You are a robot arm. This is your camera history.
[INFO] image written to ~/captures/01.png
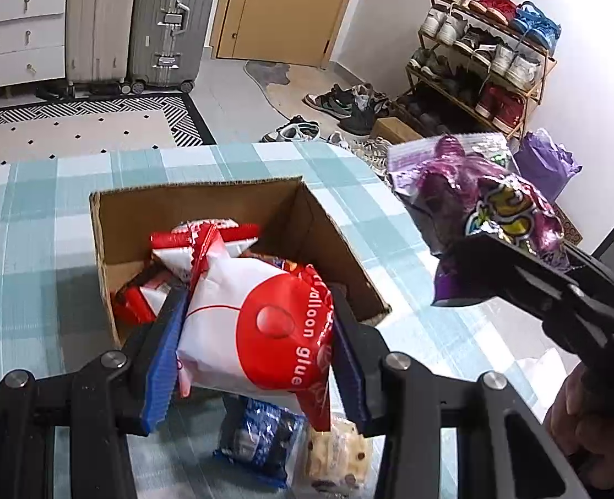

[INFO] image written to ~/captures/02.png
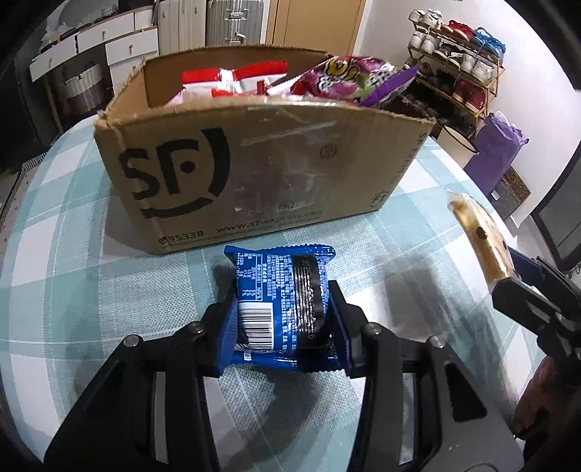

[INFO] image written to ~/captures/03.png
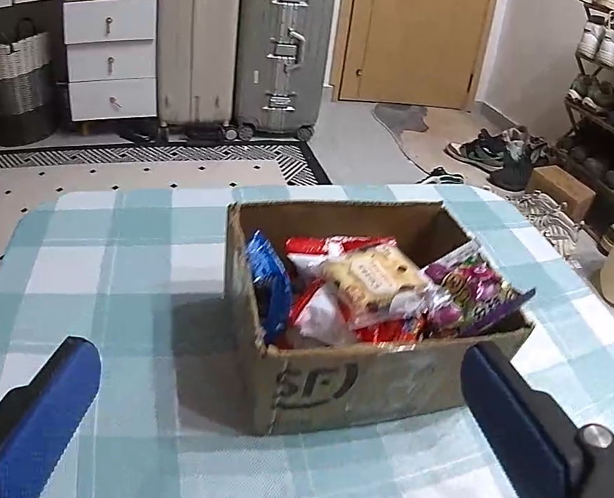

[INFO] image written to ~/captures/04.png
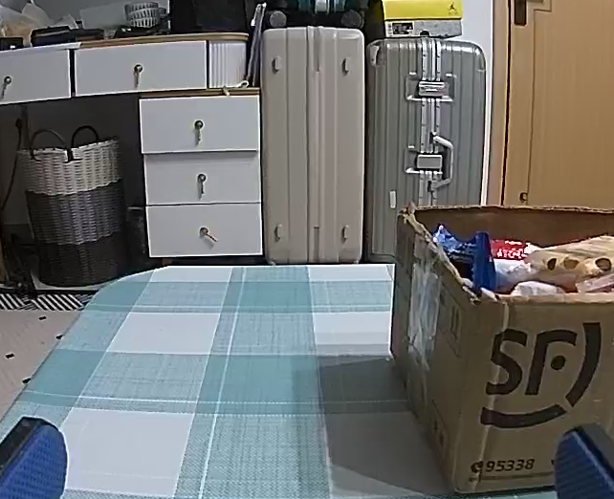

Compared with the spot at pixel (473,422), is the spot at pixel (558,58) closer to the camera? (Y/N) N
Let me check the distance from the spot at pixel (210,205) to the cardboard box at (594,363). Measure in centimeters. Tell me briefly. Best guess: 195.5 centimetres.
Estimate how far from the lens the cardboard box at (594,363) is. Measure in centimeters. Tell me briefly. I'd say 27.8 centimetres.
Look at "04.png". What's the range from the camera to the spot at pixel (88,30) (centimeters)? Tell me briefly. Depth: 205.6 centimetres.
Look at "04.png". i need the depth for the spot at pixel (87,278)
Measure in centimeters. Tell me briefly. I'd say 218.5 centimetres.
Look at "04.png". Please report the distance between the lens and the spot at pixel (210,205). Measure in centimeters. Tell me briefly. 215.4 centimetres.
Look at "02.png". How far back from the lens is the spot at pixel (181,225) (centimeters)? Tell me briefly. Roughly 14.9 centimetres from the viewpoint.
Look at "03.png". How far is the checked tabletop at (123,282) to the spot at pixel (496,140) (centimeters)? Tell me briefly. They're about 246.3 centimetres apart.
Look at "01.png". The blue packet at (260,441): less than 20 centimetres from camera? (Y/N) N
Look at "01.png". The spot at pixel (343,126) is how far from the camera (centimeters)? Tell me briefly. About 218.4 centimetres from the camera.
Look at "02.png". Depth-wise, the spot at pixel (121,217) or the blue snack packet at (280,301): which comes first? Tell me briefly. the blue snack packet at (280,301)
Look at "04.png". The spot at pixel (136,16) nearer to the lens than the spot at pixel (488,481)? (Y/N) N
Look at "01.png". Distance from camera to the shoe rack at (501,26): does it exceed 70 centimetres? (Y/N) Y
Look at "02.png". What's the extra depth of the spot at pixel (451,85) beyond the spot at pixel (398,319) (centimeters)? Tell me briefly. Around 95.4 centimetres, I think.
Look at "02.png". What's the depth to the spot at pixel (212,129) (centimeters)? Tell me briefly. 9.8 centimetres from the camera.
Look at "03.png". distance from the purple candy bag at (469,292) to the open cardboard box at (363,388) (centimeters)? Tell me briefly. About 12.4 centimetres.
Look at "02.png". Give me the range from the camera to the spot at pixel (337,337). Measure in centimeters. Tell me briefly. Roughly 8.8 centimetres.
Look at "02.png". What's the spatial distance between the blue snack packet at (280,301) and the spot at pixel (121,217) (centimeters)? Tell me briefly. Around 19.2 centimetres, point to point.
